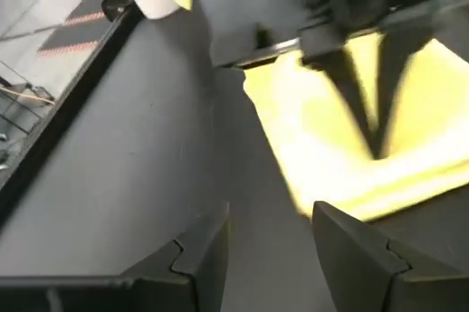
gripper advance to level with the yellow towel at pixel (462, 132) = 9.6cm
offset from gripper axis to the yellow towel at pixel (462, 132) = right by 13.6cm / up by 1.0cm
